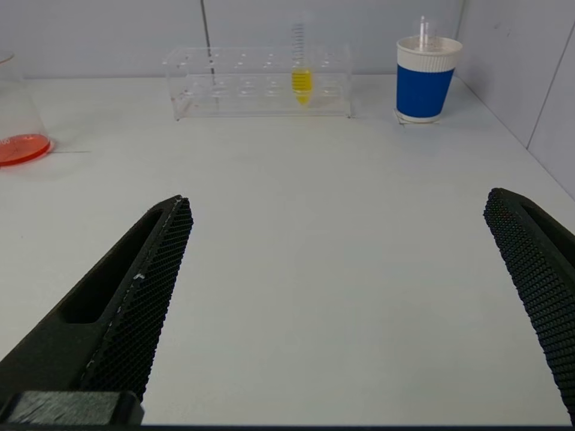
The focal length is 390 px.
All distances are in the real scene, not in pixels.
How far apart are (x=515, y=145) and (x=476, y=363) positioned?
0.313 metres

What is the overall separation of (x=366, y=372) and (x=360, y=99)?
433 mm

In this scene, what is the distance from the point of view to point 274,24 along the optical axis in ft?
2.034

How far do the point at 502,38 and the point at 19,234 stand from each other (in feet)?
1.885

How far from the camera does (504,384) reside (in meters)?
0.215

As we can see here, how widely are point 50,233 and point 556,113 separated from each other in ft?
1.607

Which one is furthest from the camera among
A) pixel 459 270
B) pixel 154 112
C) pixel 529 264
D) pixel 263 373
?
pixel 154 112

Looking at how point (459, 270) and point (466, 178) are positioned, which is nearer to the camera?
point (459, 270)

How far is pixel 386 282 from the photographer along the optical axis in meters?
0.282

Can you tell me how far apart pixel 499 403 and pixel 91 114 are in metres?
0.573

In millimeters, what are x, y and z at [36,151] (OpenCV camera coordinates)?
(-283, -72, 454)

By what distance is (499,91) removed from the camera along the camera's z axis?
1.620 ft

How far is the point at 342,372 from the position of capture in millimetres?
228

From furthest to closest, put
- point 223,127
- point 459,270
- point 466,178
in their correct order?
point 223,127 > point 466,178 > point 459,270

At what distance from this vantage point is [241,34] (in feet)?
2.074

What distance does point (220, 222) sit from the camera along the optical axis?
1.140 ft

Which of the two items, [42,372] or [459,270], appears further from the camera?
[459,270]

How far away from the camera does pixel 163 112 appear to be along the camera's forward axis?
54.8cm

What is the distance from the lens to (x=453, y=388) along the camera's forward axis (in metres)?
0.215

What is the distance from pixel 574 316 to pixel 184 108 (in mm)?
530

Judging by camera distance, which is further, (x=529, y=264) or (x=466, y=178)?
(x=466, y=178)

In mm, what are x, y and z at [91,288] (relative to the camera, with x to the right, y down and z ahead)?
(-43, 16, 88)

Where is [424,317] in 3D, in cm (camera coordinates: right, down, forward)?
(9.2, 6.9, 25.6)
